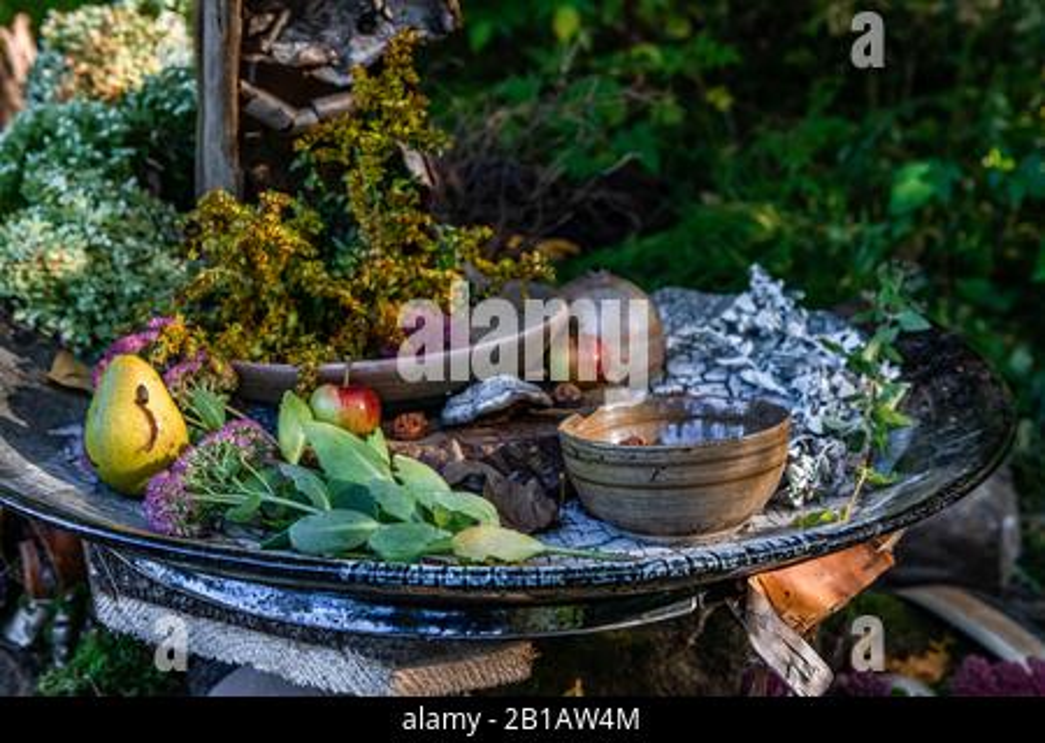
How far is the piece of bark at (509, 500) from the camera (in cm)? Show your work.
Opposite edges: (443, 476), (558, 509)
Real size: about 18.5 cm
Size in the image = sqrt((558 - 443)^2 + (509 - 476)^2) = 120 px
Focal length: about 1440 px
Distance = focal length * real size / size in the image = 1440 * 18.5 / 120 = 222.0 cm
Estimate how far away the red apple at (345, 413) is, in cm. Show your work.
Opposite edges: (311, 393), (381, 420)
Real size: about 12.5 cm
Size in the image = sqrt((381 - 311)^2 + (420 - 393)^2) = 75 px
Distance = focal length * real size / size in the image = 1440 * 12.5 / 75 = 240.0 cm
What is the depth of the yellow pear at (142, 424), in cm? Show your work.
Opposite edges: (134, 355), (134, 495)
Real size: about 22.3 cm
Size in the image = 495 - 355 = 140 px
Distance = focal length * real size / size in the image = 1440 * 22.3 / 140 = 229.4 cm
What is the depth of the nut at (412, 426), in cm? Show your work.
Opposite edges: (391, 426), (429, 426)
Real size: about 6.5 cm
Size in the image = 429 - 391 = 38 px
Distance = focal length * real size / size in the image = 1440 * 6.5 / 38 = 246.3 cm
